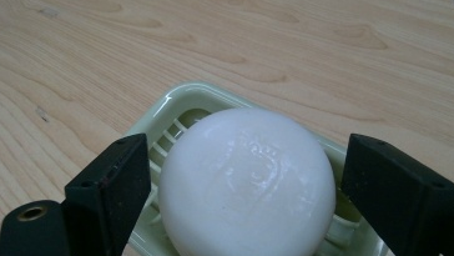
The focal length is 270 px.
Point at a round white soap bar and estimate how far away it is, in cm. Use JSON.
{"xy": [247, 187], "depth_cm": 9.4}
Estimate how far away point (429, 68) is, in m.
0.178
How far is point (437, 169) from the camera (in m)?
0.143
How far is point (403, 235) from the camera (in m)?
0.070
